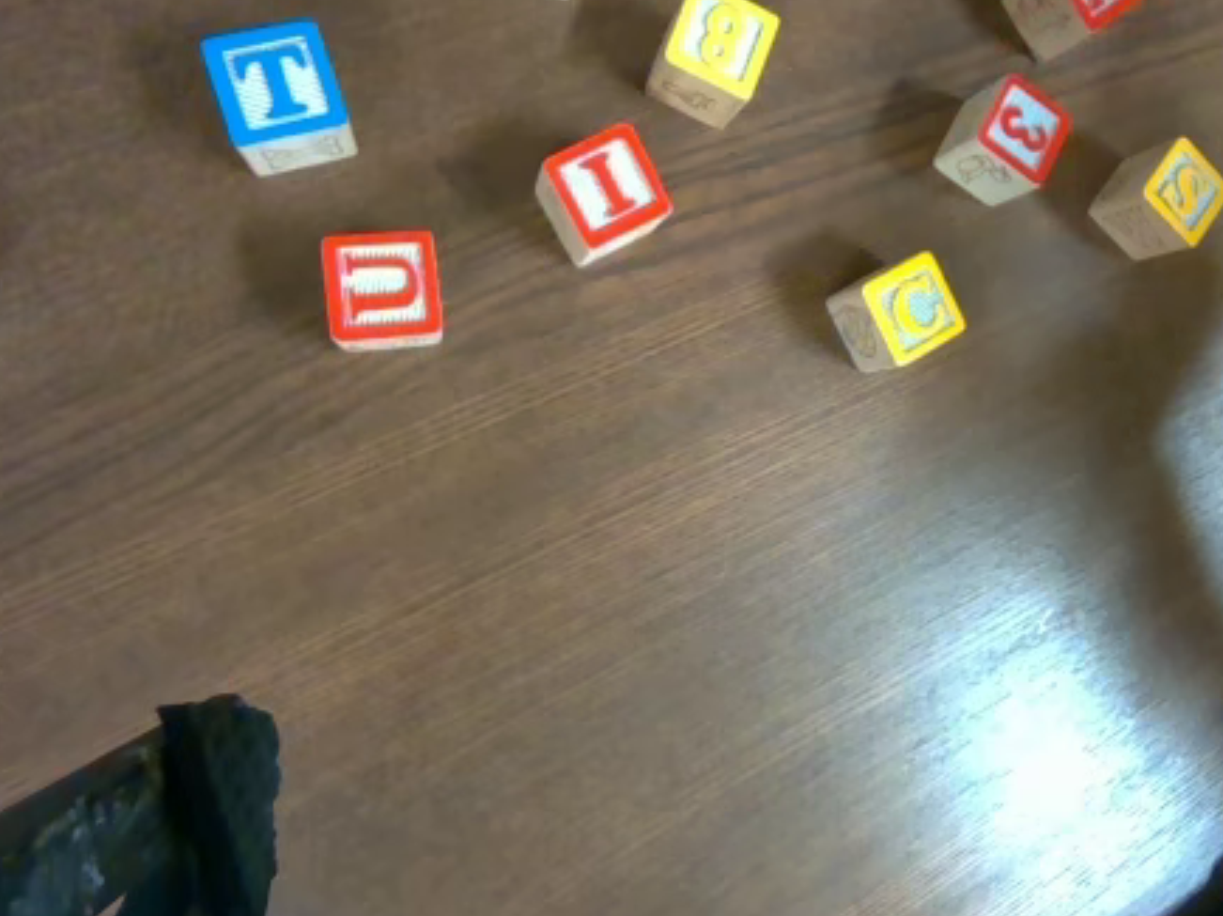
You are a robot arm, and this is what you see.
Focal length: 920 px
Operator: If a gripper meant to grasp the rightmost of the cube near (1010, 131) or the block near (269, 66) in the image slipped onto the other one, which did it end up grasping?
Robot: The block.
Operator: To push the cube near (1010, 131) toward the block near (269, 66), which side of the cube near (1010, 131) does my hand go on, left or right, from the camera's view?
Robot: Right.
